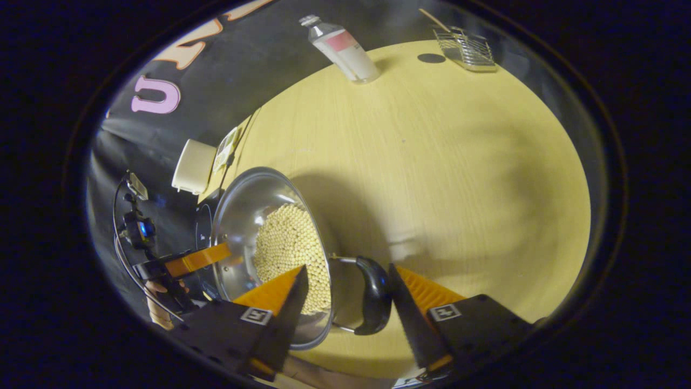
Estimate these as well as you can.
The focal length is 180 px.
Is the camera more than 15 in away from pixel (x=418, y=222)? No
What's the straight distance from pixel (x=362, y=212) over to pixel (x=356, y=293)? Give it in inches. 4.3
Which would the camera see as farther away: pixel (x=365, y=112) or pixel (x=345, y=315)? pixel (x=365, y=112)
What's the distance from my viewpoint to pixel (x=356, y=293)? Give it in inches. 6.8
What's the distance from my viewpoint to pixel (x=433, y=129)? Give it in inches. 6.7
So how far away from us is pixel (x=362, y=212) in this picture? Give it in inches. 7.7
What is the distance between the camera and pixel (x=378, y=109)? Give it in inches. 8.5
